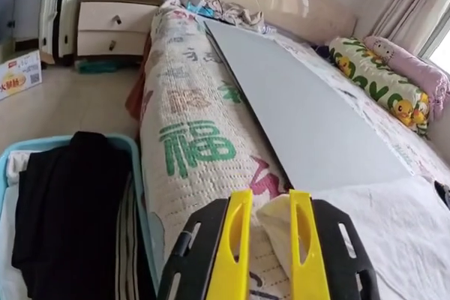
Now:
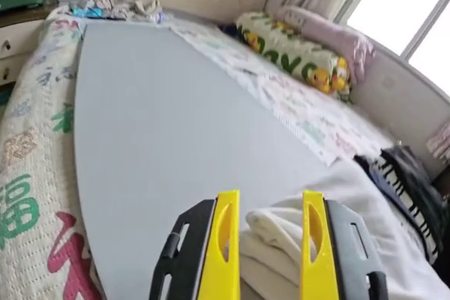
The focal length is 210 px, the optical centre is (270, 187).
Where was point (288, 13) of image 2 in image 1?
[377, 43]
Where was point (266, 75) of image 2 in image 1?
[361, 99]
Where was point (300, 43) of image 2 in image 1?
[388, 73]
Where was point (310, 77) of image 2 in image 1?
[395, 108]
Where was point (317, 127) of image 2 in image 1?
[405, 153]
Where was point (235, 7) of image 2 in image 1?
[326, 29]
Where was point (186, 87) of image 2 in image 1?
[313, 96]
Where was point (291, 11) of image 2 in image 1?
[380, 41]
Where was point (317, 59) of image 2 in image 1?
[403, 91]
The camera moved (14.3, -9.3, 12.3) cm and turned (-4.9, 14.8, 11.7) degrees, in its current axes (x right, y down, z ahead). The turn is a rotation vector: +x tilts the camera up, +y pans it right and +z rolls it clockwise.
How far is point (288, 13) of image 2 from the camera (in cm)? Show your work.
Same point in image 1: (377, 43)
Lens distortion: too large to triangulate
Depth ≈ 159.7 cm
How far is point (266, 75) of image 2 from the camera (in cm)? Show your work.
Same point in image 1: (361, 99)
Lens distortion: too large to triangulate
Depth ≈ 105.1 cm
